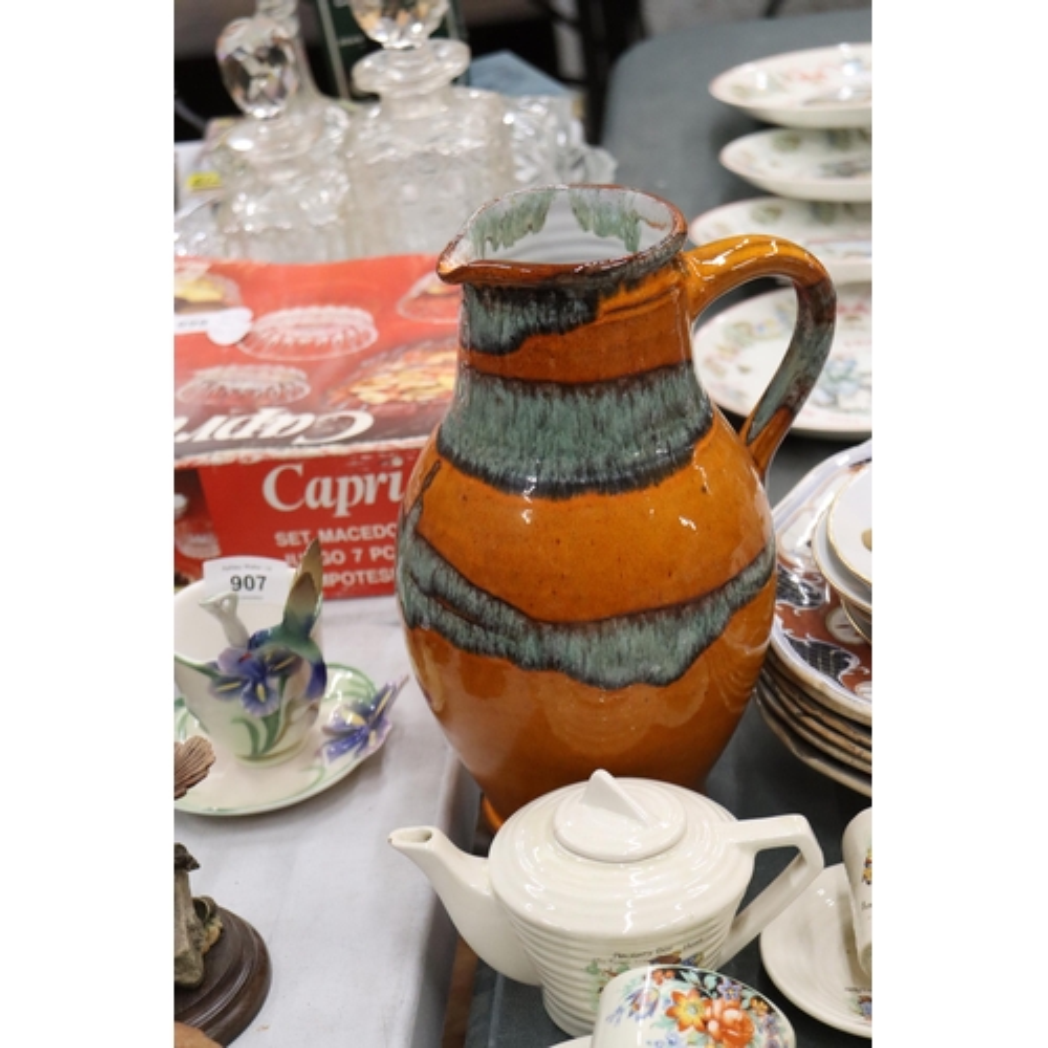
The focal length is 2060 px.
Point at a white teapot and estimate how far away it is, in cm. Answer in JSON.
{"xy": [613, 887], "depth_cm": 87.2}
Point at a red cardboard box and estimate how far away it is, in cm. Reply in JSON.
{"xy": [304, 407], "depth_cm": 129.1}
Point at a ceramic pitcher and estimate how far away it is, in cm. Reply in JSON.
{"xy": [598, 499], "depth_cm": 92.5}
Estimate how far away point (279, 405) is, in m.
1.297
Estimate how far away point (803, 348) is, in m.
1.020
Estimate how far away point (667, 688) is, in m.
0.946
